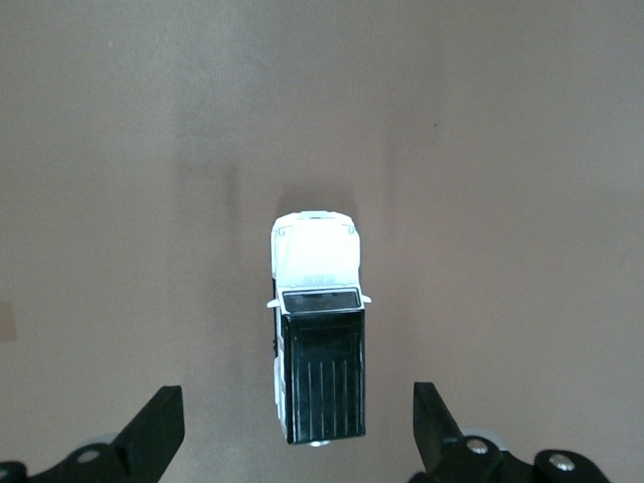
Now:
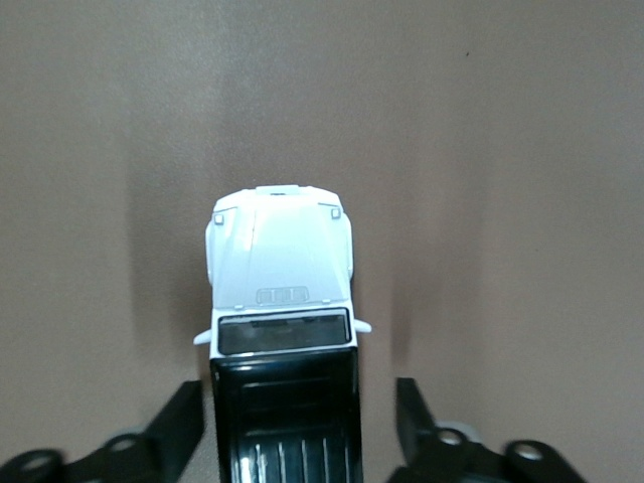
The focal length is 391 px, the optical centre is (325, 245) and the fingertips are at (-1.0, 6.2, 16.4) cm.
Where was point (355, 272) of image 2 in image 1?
[361, 267]
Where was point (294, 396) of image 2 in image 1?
[330, 336]
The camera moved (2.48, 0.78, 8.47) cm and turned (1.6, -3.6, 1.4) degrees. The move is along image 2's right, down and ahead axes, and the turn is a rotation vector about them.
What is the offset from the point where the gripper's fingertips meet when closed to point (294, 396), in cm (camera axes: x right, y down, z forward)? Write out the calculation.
In image 1: (330, 336)
Lens distortion: small
With the camera's turn undone = (330, 336) rotated by (-1.6, 3.6, -1.4) degrees = (357, 347)
Shift in x = 357 - 294 = 63 px
Pixels from centre = 357 - 325 = 32 px
Depth = (focal length × move right - pixels from centre × move ahead) / shift = (391 × 2.48 - 32 × 8.47) / 63 = (969.68 - 271.04) / 63 = 698.64 / 63 = 11.1 cm
Right of the camera = (x - centre x) × depth / focal length = (294 - 325) × 11.1 / 391 = -0.9 cm
Down from the camera = (y - centre y) × depth / focal length = (396 - 245) × 11.1 / 391 = 4.3 cm
From the fingertips = (right, down, depth) - fingertips = (-0.9, 4.3, 11.1) - (-1.0, 6.2, 16.4) = (0.1, -1.9, -5.3) cm
Between the fingers? no
